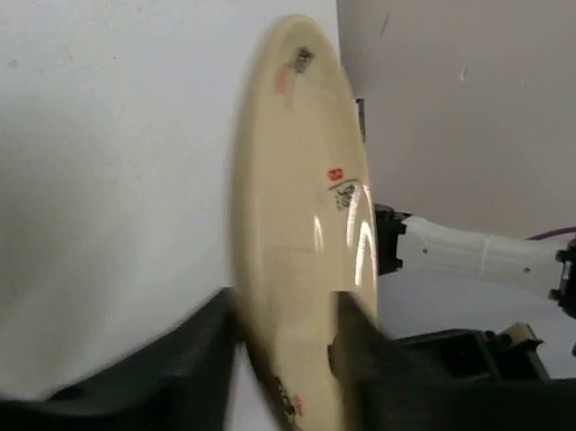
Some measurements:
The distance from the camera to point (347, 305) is 5 in.
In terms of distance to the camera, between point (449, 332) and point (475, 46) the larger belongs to point (475, 46).
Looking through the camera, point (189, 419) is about 4 in away.
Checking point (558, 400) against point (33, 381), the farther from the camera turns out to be point (33, 381).
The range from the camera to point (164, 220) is 16 in.
